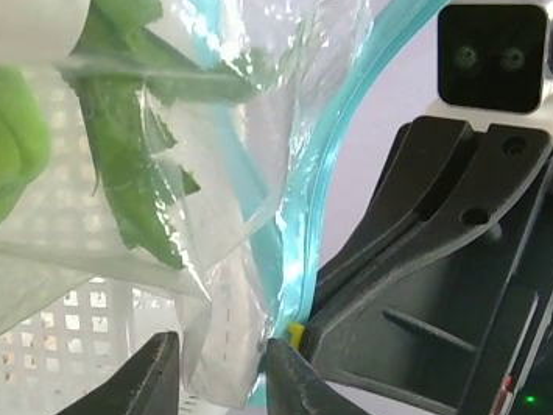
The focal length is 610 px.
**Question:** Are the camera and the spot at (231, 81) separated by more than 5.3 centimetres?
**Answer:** yes

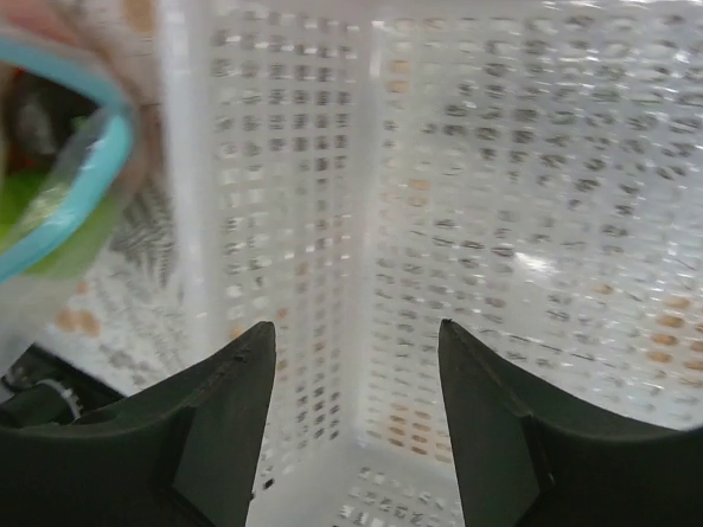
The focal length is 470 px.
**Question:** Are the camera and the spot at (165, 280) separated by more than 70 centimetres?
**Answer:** no

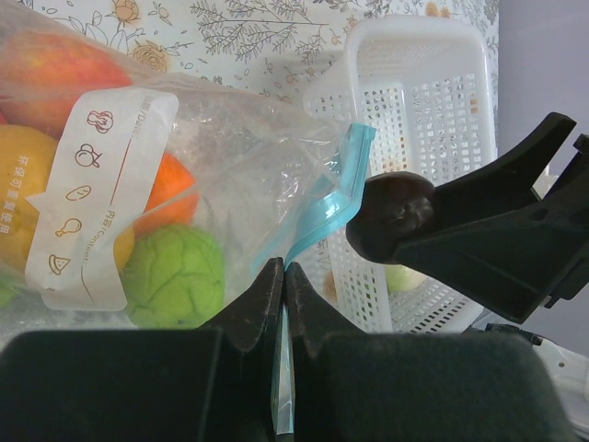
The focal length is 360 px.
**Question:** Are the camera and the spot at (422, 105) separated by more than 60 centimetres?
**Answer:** no

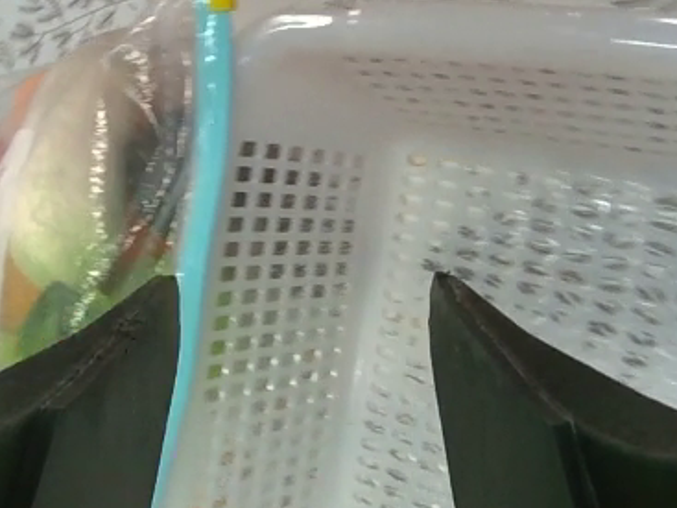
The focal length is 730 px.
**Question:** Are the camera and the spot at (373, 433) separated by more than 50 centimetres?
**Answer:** no

